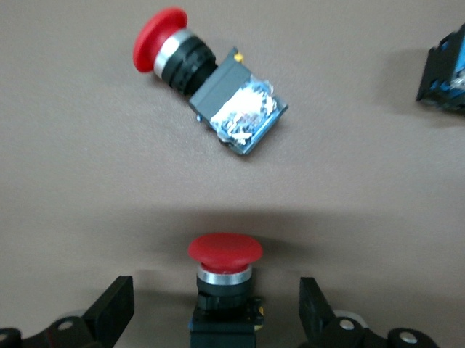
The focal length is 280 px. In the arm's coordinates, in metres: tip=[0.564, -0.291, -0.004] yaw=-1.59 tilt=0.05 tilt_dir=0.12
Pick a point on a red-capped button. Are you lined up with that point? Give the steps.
Red-capped button: at (223, 253)
Where the gripper would land: (217, 283)
Error right in the picture ≈ 0.006 m
Error up in the picture ≈ 0.025 m
Picture right, in the arm's axes = (cos(yaw), sin(yaw)) = (cos(-1.59), sin(-1.59)) = (-0.019, -1.000)
Picture up, in the arm's axes = (-sin(yaw), cos(yaw)) = (1.000, -0.019)
Move = error right × picture right + error up × picture up = 0.006 × (-0.019, -1.000) + 0.025 × (1.000, -0.019) = (0.025, -0.006) m
Goal = tip + move = (0.564, -0.291) + (0.025, -0.006) = (0.589, -0.297) m
Length of the move = √(0.025² + (-0.006)²) = 0.026 m
Lined up (within 0.02 m)? 0.026 ≥ 0.02, so no
